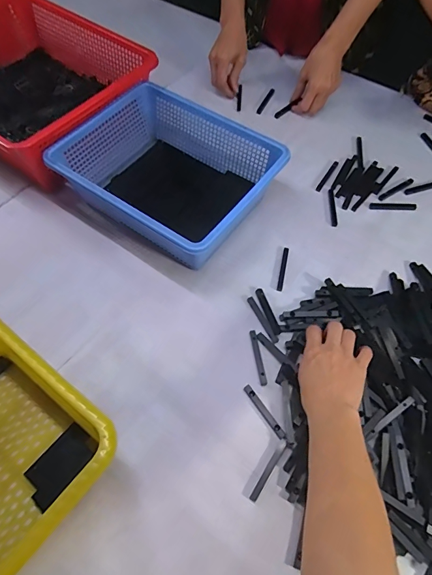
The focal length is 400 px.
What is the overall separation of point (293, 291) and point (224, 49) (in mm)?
477

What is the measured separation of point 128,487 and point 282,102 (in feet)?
2.394

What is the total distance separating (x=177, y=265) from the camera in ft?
1.998

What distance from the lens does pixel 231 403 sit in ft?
1.662

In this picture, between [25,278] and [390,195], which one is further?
[390,195]

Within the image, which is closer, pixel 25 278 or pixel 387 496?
pixel 387 496

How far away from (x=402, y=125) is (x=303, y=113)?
189 mm

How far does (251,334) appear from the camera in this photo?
0.548 meters

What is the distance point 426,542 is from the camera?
0.420m

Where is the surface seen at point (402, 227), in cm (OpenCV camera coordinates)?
(30.2, -9.7, 64.1)

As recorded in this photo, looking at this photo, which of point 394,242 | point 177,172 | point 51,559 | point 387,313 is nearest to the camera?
point 51,559

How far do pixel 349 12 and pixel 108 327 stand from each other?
660 mm

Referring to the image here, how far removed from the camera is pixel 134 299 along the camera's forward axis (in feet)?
1.907

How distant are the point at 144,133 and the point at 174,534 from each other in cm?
61.5

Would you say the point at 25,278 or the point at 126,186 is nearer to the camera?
the point at 25,278

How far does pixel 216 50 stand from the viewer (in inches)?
28.93

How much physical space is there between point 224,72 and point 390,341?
1.891 ft

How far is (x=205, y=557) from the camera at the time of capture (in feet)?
1.403

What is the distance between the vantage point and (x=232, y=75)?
0.767 m

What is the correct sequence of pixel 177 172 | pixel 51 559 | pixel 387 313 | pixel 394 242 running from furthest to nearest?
pixel 177 172
pixel 394 242
pixel 387 313
pixel 51 559

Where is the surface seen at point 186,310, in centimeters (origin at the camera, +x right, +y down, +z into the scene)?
(-4.1, 3.3, 56.1)

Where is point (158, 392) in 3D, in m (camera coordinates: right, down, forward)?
(-0.074, 0.135, 0.509)

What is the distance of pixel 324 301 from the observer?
0.563m
